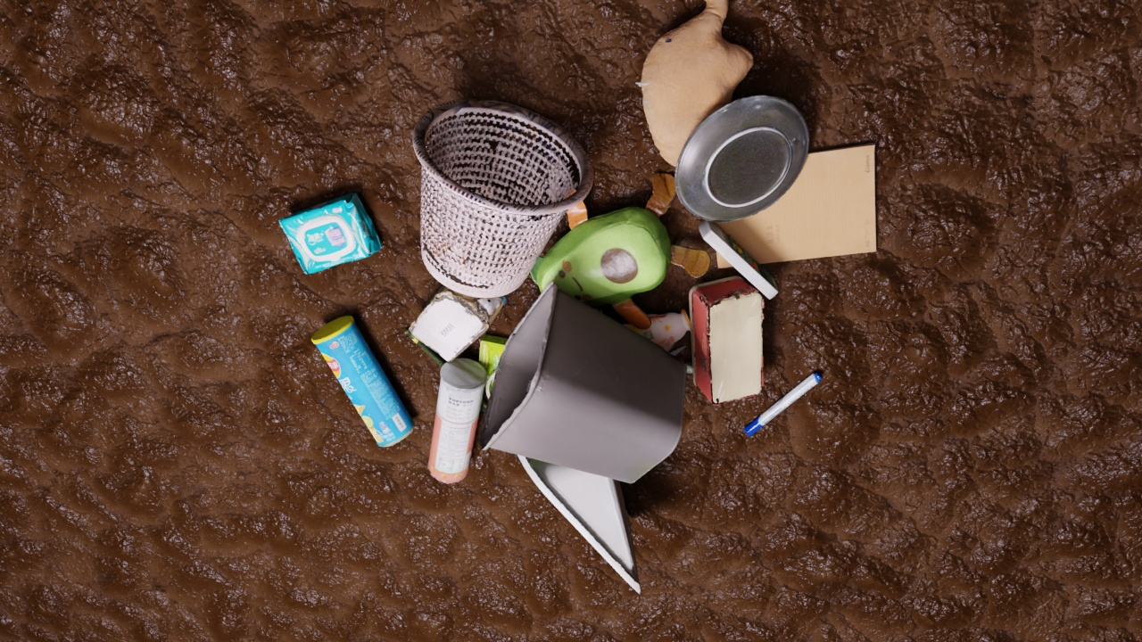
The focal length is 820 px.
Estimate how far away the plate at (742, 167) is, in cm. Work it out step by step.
Edges: (677, 161), (806, 160)
Actual size across the line of sight ≈ 16.0 cm
Apparent size = √((806 − 677)² + (161 − 160)²) = 129 px
Depth = focal length × actual size / apparent size = 820 × 16.0 / 129 = 101.7 cm
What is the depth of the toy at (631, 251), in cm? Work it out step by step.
Edges: (532, 270), (669, 207)
Actual size across the line of sight ≈ 20.7 cm
Apparent size = √((669 − 532)² + (270 − 207)²) = 151 px
Depth = focal length × actual size / apparent size = 820 × 20.7 / 151 = 112.4 cm
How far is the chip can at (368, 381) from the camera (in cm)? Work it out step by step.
Edges: (328, 322), (402, 439)
Actual size across the line of sight ≈ 22.1 cm
Apparent size = √((402 − 328)² + (439 − 322)²) = 138 px
Depth = focal length × actual size / apparent size = 820 × 22.1 / 138 = 131.3 cm
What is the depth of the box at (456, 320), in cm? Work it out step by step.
Edges: (490, 298), (439, 363)
Actual size across the line of sight ≈ 12.0 cm
Apparent size = √((490 − 439)² + (363 − 298)²) = 83 px
Depth = focal length × actual size / apparent size = 820 × 12.0 / 83 = 118.6 cm
